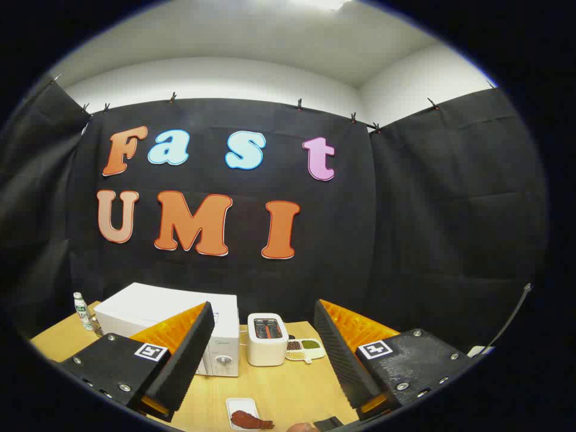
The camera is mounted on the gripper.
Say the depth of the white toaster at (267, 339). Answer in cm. 43.7 cm from the camera.
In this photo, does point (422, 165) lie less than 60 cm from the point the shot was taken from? no
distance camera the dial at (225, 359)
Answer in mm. Depth: 333 mm.
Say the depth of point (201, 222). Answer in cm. 79.9 cm or so.
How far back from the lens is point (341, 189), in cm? Close to 99.0 cm.
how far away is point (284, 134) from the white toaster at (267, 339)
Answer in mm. approx 1008 mm
